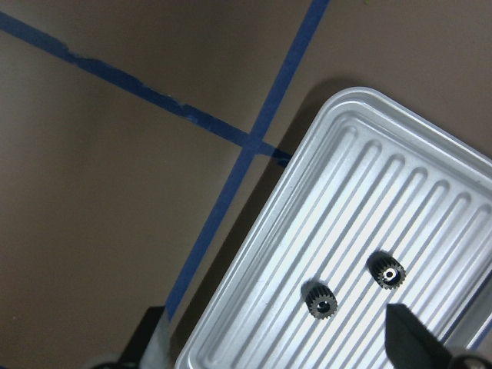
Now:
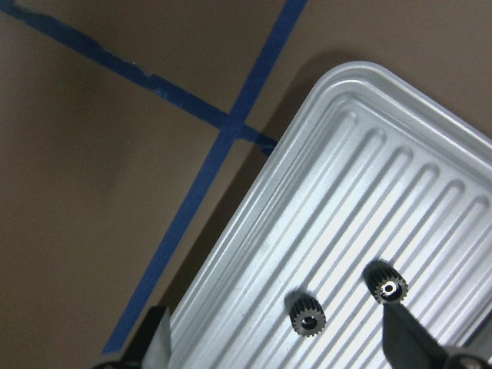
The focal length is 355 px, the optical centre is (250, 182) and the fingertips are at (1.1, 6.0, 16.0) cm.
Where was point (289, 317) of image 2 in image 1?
[305, 304]
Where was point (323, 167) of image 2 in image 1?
[329, 174]
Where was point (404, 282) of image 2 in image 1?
[402, 268]
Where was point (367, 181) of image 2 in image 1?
[368, 184]
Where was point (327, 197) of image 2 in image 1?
[334, 199]
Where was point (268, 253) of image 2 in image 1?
[286, 249]
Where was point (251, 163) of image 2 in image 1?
[269, 174]
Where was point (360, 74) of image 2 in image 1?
[358, 96]
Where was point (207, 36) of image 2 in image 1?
[229, 70]
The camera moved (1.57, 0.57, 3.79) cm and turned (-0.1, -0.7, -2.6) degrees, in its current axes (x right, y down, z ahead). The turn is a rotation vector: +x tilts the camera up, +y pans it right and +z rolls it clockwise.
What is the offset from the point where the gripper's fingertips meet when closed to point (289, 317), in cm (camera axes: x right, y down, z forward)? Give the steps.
Match in image 1: (305, 304)
Lens distortion: small
Without the rotation = (305, 304) rotated by (0.1, 0.7, 2.6) degrees = (304, 306)
Parallax in x = 304 − 289 = 15 px
Pixels from centre = 304 − 250 = 54 px
Depth = (focal length × move right − pixels from centre × move ahead) / parallax = (355 × 1.57 − 54 × 3.79) / 15 = (557.35 − 204.66) / 15 = 352.69 / 15 = 23.5 cm
Right of the camera = (x − centre x) × depth / focal length = (289 − 250) × 23.5 / 355 = 2.6 cm
Down from the camera = (y − centre y) × depth / focal length = (317 − 182) × 23.5 / 355 = 8.9 cm
Offset = (right, down, depth) − fingertips = (2.6, 8.9, 23.5) − (1.1, 6.0, 16.0) = (1.5, 2.9, 7.5) cm
If I closed now, would that point be between the fingertips? no
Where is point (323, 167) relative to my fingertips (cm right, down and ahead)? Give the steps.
Match in image 1: (329, 174)
Lens distortion: small
Without the rotation = (329, 174) rotated by (0.1, 0.7, 2.6) degrees = (334, 177)
Parallax in x = 334 − 323 = 11 px
Pixels from centre = 334 − 250 = 84 px
Depth = (focal length × move right − pixels from centre × move ahead) / parallax = (355 × 1.57 − 84 × 3.79) / 11 = (557.35 − 318.36) / 11 = 238.99 / 11 = 21.7 cm
Right of the camera = (x − centre x) × depth / focal length = (323 − 250) × 21.7 / 355 = 4.5 cm
Down from the camera = (y − centre y) × depth / focal length = (167 − 182) × 21.7 / 355 = -0.9 cm
Offset = (right, down, depth) − fingertips = (4.5, -0.9, 21.7) − (1.1, 6.0, 16.0) = (3.4, -6.9, 5.7) cm
If I closed now, would that point be between the fingertips? no
